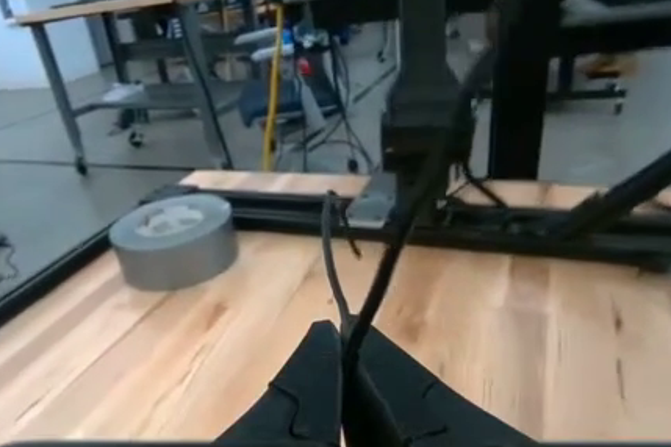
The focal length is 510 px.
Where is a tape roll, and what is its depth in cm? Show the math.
Location: (174, 241)
Edge pixels: (117, 257), (231, 229)
Apparent size = sqrt((231 - 117)**2 + (257 - 229)**2) = 117 px
True size ~ 12.8 cm
Distance = focal length * true size / apparent size = 510 * 12.8 / 117 = 55.8 cm
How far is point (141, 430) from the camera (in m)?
0.383
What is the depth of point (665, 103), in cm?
295.9
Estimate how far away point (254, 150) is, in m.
2.971
